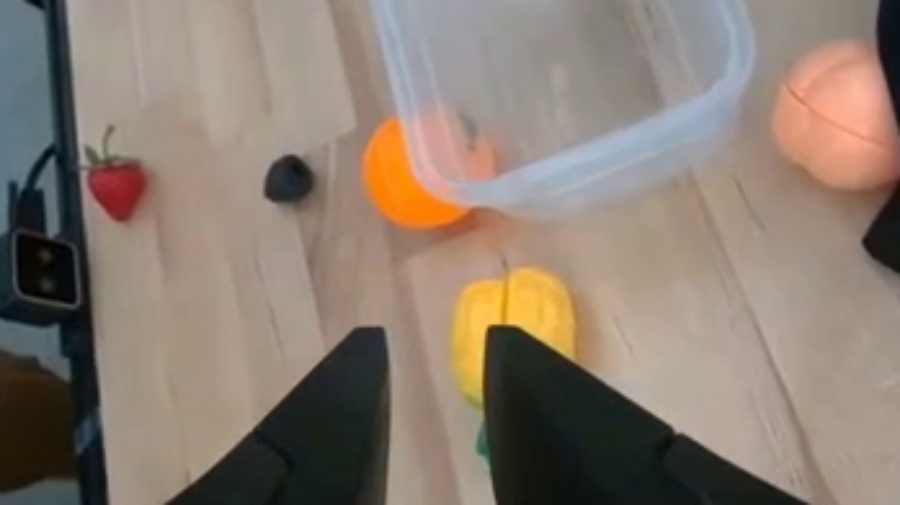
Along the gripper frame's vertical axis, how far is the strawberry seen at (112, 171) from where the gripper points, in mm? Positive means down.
89
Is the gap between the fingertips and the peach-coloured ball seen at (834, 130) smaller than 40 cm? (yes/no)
yes
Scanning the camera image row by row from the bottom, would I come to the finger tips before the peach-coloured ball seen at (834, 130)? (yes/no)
yes
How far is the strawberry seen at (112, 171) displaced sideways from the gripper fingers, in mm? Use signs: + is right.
-161
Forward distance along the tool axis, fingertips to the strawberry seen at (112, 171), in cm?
36.7
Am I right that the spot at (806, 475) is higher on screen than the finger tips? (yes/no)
no
